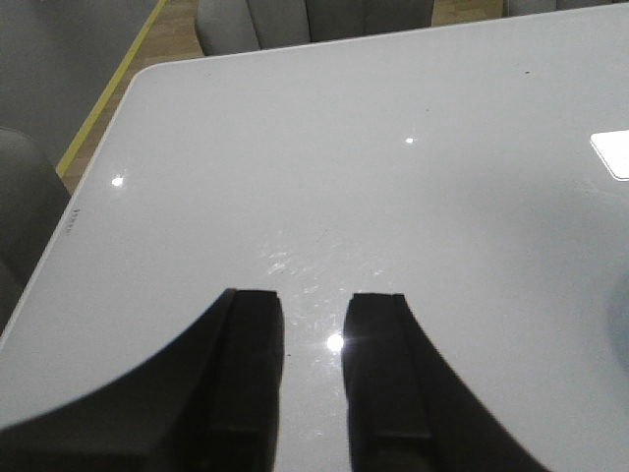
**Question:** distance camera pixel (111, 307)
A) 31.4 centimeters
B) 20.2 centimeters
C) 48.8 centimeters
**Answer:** C

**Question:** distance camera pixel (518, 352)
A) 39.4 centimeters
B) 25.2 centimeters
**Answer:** A

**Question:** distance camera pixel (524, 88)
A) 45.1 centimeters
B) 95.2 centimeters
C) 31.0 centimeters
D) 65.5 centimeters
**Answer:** D

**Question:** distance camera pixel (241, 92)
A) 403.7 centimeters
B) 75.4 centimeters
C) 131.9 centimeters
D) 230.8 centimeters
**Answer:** B

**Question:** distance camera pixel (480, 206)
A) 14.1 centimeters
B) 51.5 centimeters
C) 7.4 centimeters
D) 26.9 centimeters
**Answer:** B

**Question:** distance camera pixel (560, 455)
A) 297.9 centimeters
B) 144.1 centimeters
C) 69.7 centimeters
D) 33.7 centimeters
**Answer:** D

